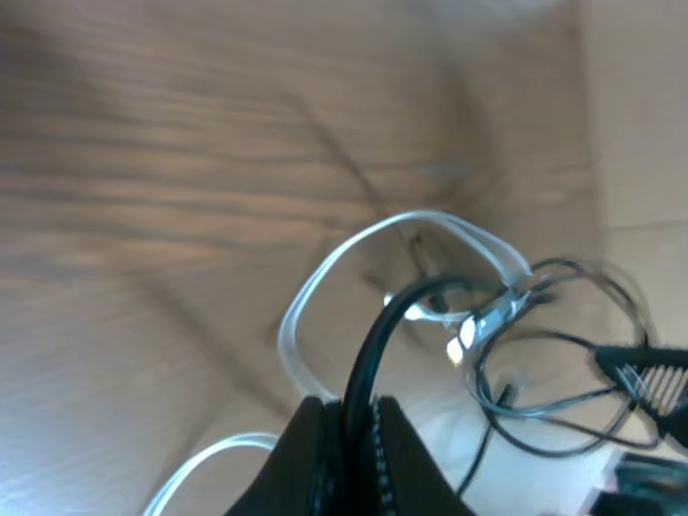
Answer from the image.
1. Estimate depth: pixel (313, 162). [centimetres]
31.8cm
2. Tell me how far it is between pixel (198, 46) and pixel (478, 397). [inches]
15.8in
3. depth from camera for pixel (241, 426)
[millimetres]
266mm
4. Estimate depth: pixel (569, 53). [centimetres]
77.3cm
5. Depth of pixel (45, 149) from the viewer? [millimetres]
201mm
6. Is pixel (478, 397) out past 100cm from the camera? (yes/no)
No
